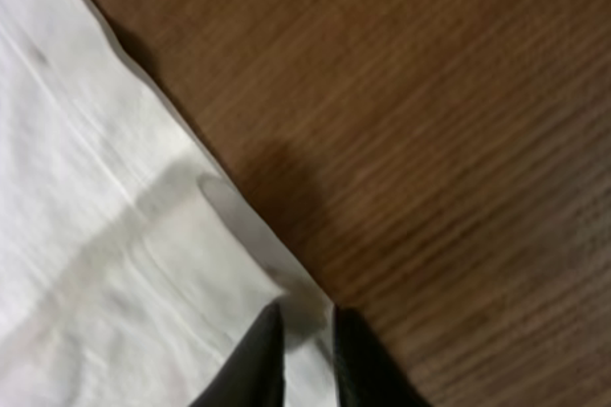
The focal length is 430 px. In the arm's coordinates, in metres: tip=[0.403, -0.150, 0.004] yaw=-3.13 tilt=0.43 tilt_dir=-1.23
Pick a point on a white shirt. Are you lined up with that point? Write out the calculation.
White shirt: pixel (31, 195)
Where the gripper would land: (325, 304)
Error right in the image ~ -0.085 m
Error up in the image ~ 0.026 m
Image right, in the arm's axes = (cos(yaw), sin(yaw)) = (cos(-3.13), sin(-3.13)) = (-1.000, -0.012)
Image up, in the arm's axes = (-sin(yaw), cos(yaw)) = (0.012, -1.000)
Move = error right * image right + error up * image up = -0.085 * (-1.000, -0.012) + 0.026 * (0.012, -1.000) = (0.085, -0.025) m
New position = tip + move = (0.403, -0.150) + (0.085, -0.025) = (0.488, -0.175) m
Length of the move = sqrt(0.085**2 + (-0.025)**2) = 0.089 m
Lined up (within 0.02 m)? 0.089 >= 0.02, so no
